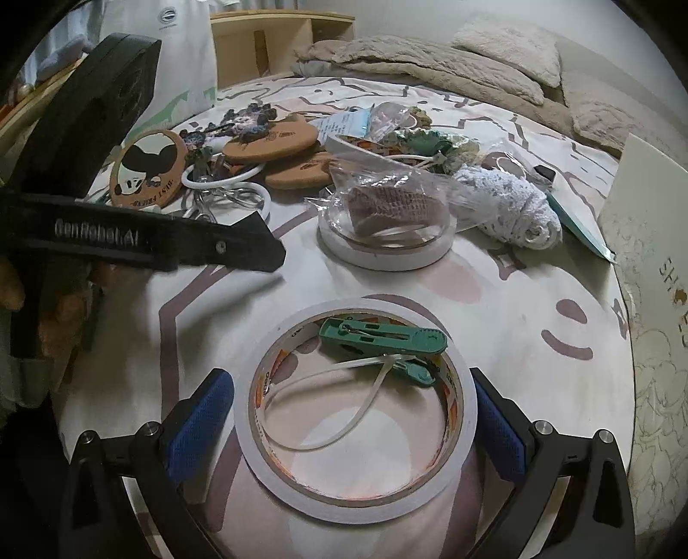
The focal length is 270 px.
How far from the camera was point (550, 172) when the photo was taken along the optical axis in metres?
0.197

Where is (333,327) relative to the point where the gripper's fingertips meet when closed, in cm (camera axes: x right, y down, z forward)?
(-0.7, -2.4, -2.2)

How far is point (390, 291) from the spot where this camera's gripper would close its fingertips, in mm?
44

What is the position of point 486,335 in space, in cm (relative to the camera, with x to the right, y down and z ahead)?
(6.5, 1.8, 11.0)

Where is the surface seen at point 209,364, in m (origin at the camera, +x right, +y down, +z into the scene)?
(-0.063, 0.032, 0.107)

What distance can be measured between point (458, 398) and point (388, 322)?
42 millimetres

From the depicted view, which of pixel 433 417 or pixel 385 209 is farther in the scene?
pixel 385 209

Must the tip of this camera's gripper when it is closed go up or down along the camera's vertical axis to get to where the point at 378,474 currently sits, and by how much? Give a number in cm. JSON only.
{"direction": "down", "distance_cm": 2.6}

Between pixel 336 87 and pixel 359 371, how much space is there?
711 millimetres

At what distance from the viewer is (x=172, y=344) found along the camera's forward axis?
0.114m

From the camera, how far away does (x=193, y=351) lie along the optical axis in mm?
112

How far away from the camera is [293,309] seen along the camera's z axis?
4.96 inches

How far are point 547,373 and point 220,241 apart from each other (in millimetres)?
157

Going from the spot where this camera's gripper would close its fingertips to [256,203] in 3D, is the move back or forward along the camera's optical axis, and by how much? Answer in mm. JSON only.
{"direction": "forward", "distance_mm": 65}

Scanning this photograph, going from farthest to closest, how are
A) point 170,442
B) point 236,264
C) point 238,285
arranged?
1. point 238,285
2. point 236,264
3. point 170,442

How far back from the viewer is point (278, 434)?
0.088 meters

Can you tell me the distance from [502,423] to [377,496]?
48 mm

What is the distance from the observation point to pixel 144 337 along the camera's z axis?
11.6 cm

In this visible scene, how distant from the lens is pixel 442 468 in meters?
0.070

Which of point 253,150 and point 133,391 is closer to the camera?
point 133,391

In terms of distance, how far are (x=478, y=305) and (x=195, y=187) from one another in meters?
0.222

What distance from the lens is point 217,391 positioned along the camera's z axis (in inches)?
3.41

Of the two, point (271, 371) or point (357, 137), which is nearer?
point (271, 371)

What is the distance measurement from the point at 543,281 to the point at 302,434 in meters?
0.151

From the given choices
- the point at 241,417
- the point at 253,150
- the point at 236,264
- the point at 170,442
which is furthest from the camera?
the point at 253,150

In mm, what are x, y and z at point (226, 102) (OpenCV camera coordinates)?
(-301, -487, 484)

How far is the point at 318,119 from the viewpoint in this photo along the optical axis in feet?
0.859
